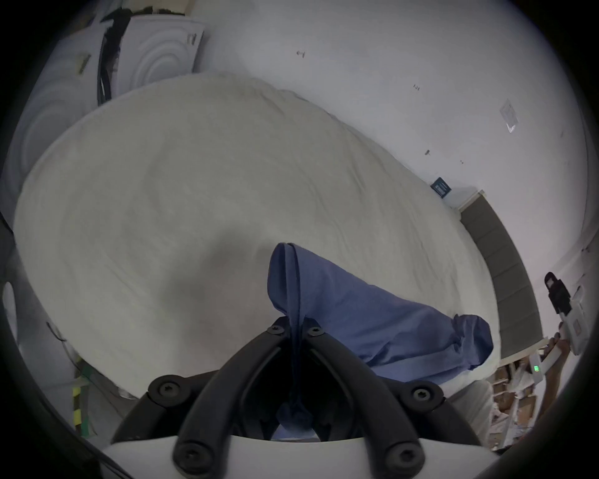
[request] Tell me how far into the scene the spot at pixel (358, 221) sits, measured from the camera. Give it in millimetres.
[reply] 322 millimetres
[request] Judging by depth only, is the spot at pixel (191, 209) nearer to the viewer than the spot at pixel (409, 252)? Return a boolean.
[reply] true
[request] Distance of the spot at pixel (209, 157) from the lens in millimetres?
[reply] 248 millimetres
